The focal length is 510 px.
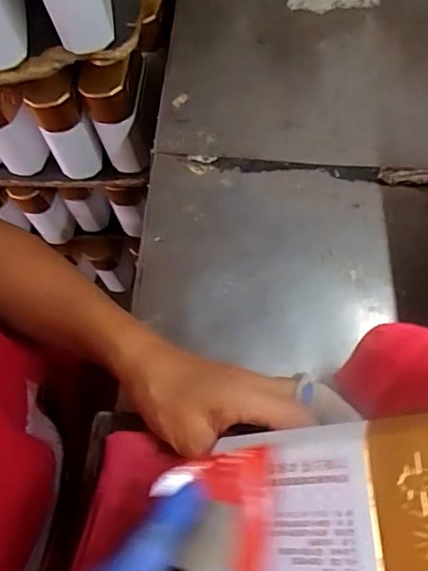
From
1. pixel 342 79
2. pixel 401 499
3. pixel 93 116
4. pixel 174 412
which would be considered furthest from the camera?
pixel 93 116

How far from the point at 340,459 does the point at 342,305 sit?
7.37 inches

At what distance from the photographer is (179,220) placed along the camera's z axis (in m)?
0.46

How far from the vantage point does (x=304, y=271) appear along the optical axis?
0.43m

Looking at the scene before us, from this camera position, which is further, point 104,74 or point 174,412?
point 104,74

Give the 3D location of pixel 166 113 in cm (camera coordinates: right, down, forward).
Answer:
(-4.7, -17.3, 51.4)

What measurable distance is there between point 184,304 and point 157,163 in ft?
0.52

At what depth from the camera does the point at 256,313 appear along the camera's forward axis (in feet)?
1.34

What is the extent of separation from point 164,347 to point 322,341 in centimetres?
13.3

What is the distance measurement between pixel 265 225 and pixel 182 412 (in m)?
0.21

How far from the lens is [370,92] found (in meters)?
0.52

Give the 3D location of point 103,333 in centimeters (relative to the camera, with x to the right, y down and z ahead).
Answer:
(-7.3, 3.1, 34.0)

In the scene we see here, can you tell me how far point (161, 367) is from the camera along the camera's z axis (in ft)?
1.04

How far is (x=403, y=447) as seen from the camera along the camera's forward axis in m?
0.23

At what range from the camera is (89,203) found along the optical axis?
0.80m

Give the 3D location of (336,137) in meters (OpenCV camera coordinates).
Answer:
(0.118, -0.143, 0.491)

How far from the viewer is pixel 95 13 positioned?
49.8 centimetres

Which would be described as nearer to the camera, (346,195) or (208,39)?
(346,195)

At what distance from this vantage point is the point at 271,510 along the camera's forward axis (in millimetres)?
252

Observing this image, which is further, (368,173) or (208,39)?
(208,39)

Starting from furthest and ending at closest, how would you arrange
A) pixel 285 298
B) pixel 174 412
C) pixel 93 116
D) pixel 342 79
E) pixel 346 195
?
pixel 93 116, pixel 342 79, pixel 346 195, pixel 285 298, pixel 174 412

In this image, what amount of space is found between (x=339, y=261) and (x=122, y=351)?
0.677 feet
